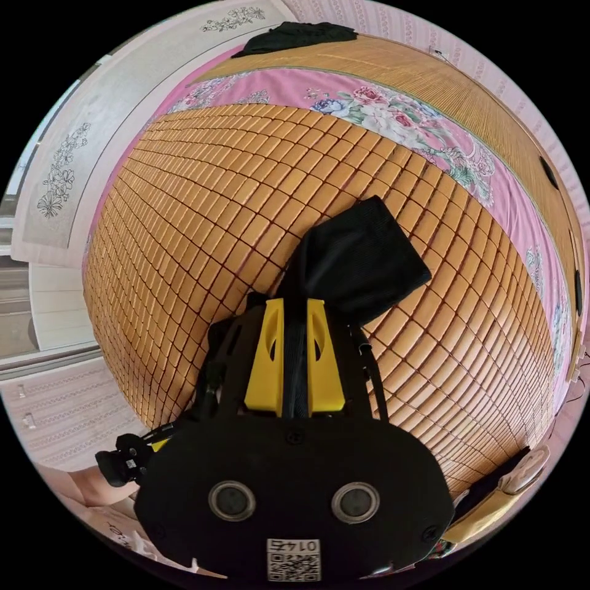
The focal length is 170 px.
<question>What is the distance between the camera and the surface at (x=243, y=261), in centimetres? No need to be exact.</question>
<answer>around 18 cm</answer>
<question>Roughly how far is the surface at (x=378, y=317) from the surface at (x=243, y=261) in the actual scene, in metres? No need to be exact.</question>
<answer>around 0.16 m</answer>
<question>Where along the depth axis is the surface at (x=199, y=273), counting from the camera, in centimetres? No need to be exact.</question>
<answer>around 19 cm</answer>
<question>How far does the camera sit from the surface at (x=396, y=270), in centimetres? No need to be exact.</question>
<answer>around 16 cm</answer>
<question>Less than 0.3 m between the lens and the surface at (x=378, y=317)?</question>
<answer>yes</answer>
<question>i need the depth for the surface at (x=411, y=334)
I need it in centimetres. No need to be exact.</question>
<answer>around 16 cm</answer>
